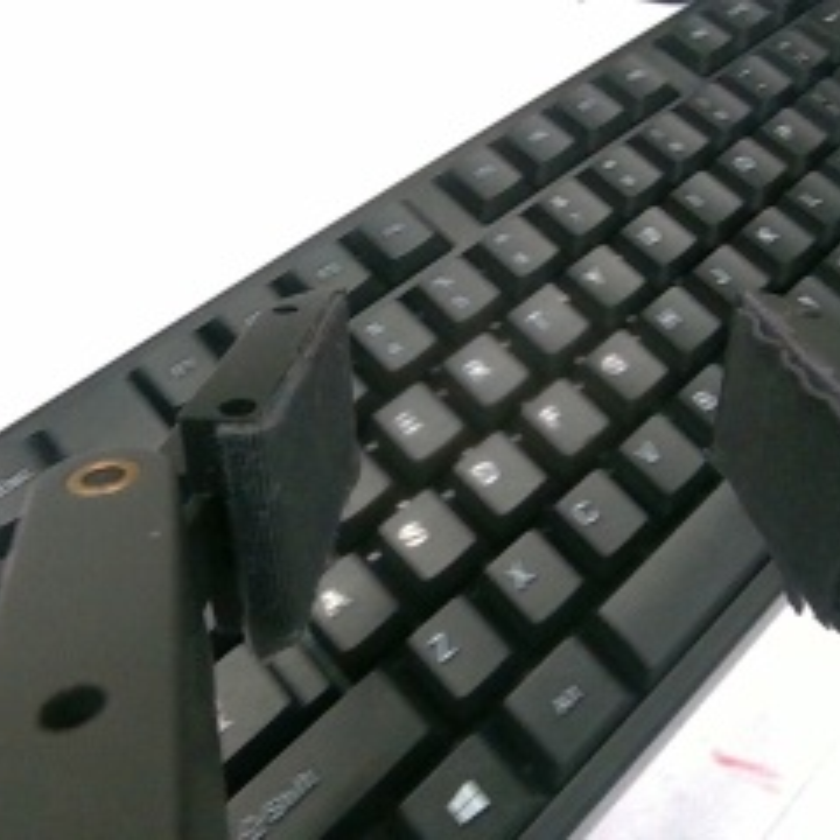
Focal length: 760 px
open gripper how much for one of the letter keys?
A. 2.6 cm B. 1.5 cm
B.
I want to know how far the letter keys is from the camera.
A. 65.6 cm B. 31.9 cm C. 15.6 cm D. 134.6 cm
C.
